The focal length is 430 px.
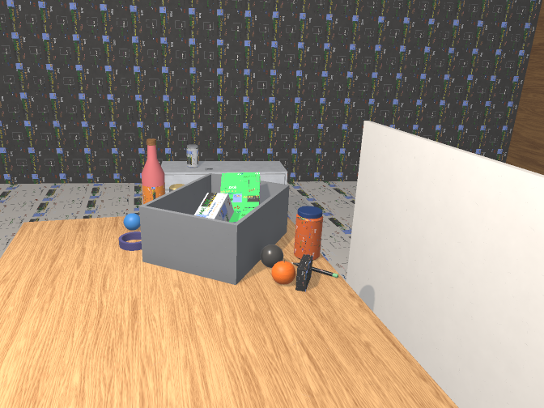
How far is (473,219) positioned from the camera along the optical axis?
1192mm

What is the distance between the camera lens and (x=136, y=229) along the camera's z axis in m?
1.446

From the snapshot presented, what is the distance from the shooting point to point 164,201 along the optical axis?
4.188ft

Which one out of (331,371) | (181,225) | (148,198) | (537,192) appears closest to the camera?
(331,371)

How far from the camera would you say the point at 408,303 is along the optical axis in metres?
1.506

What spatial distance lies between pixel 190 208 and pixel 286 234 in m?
0.336

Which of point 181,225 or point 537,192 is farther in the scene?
point 181,225

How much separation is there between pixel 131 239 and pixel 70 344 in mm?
527

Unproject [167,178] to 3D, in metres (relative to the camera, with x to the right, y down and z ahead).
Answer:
(-0.682, -0.165, 2.783)

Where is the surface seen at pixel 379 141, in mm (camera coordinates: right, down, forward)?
(397, -233, 1629)

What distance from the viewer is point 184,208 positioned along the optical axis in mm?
1387

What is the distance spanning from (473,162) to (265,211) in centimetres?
58.0

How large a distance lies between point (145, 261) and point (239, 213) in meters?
0.310

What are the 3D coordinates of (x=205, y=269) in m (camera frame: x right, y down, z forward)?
(-0.181, 0.178, 1.163)

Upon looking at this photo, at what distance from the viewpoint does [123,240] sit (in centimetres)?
134.8

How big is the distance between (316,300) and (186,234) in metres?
0.382

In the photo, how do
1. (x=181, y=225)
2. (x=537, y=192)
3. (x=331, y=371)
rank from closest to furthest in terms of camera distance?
(x=331, y=371), (x=537, y=192), (x=181, y=225)

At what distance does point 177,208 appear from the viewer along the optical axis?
4.429 feet

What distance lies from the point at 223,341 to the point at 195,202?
628mm

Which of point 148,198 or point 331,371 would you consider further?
point 148,198

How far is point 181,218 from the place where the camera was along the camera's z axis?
44.93 inches

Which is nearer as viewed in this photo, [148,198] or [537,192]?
[537,192]

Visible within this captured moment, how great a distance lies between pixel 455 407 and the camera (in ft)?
2.555
